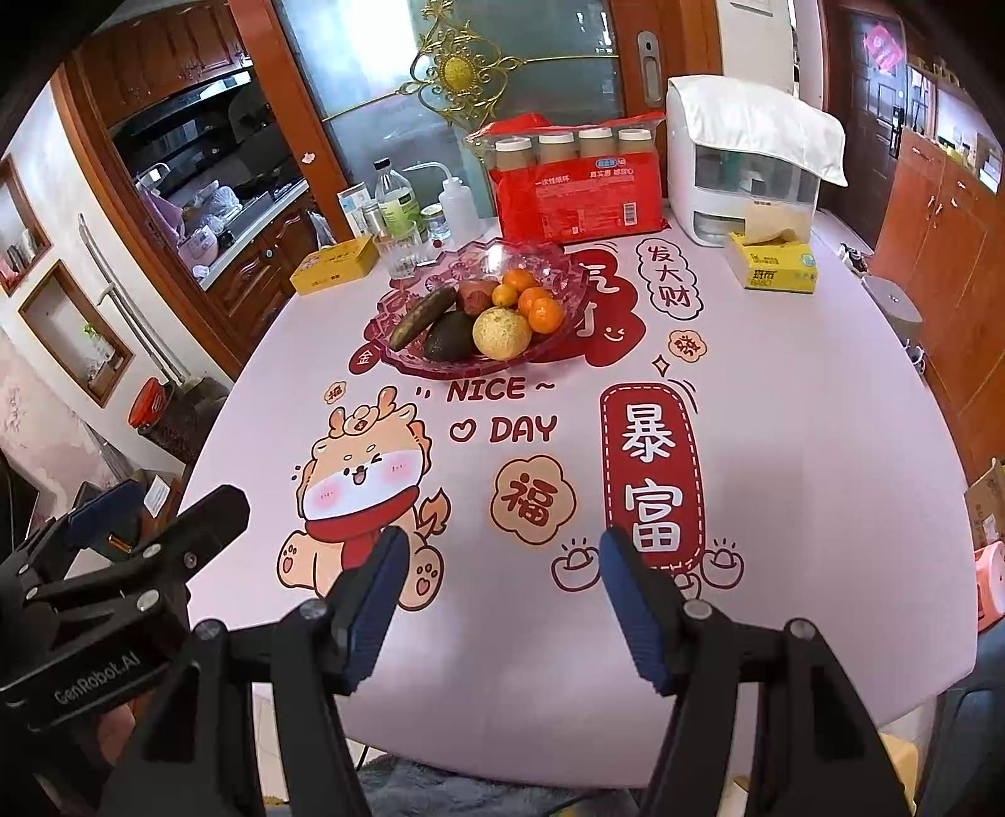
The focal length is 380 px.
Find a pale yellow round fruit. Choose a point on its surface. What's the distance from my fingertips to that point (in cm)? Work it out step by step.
Where the fingertips would meet: at (507, 538), depth ≈ 12.9 cm
Pale yellow round fruit: at (500, 333), depth ≈ 40.8 cm
Forward = object depth - fingertip depth = 40.8 - 12.9 = 27.9 cm
Right of the fingertips ≈ -0.4 cm
Down from the fingertips ≈ -14.4 cm
Straight-line distance = √(forward² + right² + down²) = √(27.9² + (-0.4)² + (-14.4)²) = 31.4 cm
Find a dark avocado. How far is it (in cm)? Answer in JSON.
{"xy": [448, 341], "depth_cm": 43.6}
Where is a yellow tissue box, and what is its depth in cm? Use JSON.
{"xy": [343, 262], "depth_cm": 65.4}
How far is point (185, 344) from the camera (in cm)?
109.4
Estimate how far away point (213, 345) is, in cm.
111.6
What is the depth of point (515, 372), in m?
0.454
